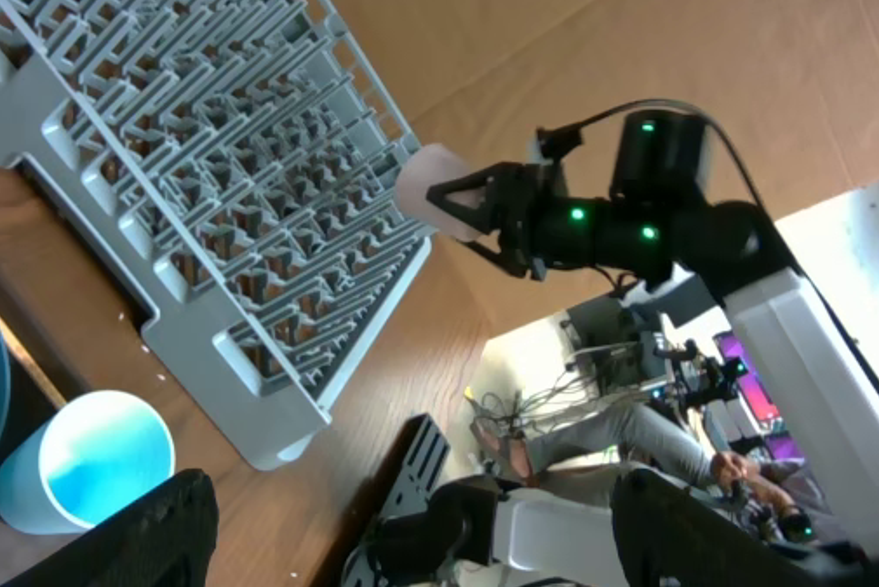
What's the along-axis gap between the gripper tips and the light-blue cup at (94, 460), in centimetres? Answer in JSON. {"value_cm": 20.3}
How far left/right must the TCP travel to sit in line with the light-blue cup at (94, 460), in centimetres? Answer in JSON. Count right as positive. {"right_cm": -20.5}
